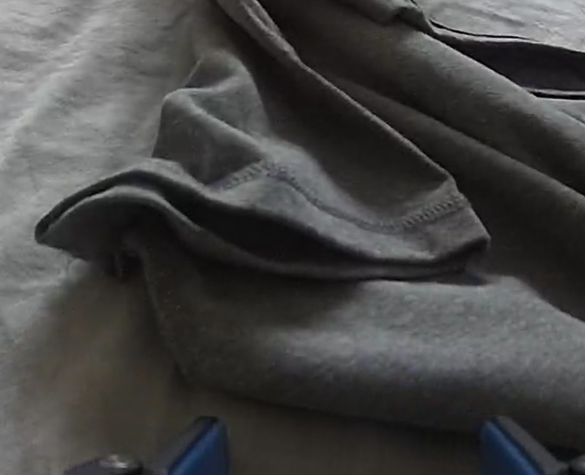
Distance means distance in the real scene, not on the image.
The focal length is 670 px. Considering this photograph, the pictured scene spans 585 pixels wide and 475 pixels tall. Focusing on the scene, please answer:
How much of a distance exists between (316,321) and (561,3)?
333mm

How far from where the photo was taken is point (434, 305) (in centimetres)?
18.3

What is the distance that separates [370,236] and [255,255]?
0.127 feet

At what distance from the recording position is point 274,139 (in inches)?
8.49

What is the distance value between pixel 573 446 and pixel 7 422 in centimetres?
14.3

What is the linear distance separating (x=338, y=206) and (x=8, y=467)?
120mm

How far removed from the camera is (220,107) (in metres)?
0.21

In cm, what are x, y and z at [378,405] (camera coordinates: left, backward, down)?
(-2.1, -16.3, 4.2)

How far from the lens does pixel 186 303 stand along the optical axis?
172 millimetres

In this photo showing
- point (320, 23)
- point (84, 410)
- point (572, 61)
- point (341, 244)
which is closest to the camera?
point (84, 410)

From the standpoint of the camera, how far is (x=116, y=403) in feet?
0.54

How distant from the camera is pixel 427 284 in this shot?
192 millimetres

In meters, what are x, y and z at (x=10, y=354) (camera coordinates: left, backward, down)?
(0.076, -0.168, 0.030)

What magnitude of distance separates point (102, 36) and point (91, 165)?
0.08m

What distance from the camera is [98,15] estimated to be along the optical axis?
285 millimetres

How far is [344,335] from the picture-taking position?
173mm

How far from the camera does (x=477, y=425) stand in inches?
6.34

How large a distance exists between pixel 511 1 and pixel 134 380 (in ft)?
1.08

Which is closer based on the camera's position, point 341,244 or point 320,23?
point 341,244

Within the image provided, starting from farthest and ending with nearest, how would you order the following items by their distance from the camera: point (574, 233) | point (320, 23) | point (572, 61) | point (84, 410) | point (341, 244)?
point (572, 61) > point (320, 23) > point (574, 233) > point (341, 244) > point (84, 410)

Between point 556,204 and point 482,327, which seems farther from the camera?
point 556,204

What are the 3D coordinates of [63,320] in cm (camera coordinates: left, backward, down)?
(6.4, -17.9, 2.2)

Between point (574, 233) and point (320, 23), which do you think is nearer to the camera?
point (574, 233)
